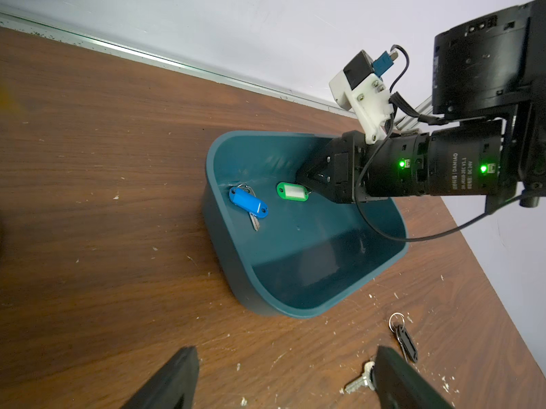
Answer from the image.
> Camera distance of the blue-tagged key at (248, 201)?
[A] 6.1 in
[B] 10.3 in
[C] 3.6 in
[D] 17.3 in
B
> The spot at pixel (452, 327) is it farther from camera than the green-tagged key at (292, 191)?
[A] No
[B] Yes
B
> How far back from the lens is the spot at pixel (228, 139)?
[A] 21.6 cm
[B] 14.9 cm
A
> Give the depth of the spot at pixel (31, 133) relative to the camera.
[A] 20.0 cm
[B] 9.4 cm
A
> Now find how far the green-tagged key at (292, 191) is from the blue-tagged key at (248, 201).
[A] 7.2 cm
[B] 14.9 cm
A
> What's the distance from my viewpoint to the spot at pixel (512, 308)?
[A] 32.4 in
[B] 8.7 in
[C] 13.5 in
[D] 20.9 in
D
